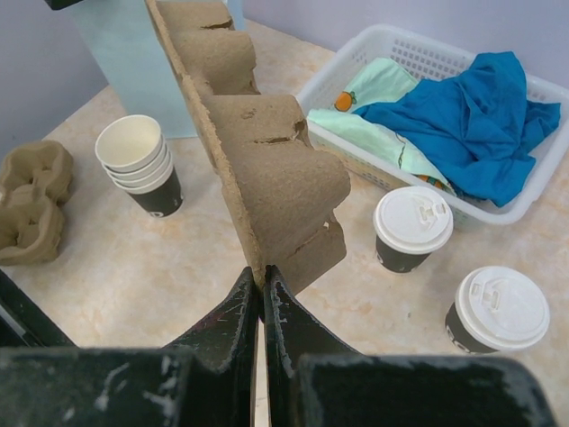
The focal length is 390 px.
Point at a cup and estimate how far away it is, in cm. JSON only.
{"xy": [411, 213], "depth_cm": 46.1}
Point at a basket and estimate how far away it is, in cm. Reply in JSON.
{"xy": [433, 60], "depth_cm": 63.9}
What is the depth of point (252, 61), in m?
0.217
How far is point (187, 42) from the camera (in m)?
0.200
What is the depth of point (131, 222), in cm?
63.8
